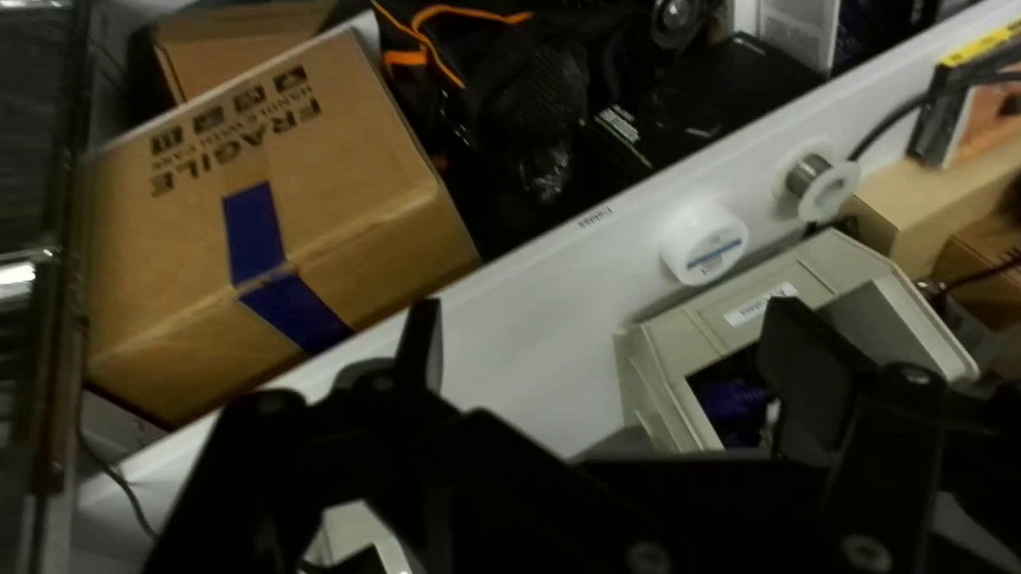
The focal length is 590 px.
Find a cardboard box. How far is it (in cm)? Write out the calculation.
Location: (191, 248)
Edges: (88, 313), (417, 139)
Apparent size = √((417 − 88)² + (313 − 139)²) = 372 px
Physical size ≈ 30.7 cm
Distance = focal length × physical size ÷ apparent size = 590 × 30.7 ÷ 372 = 48.7 cm
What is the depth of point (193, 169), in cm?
56.7
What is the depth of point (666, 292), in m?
0.50
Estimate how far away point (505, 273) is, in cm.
42.3
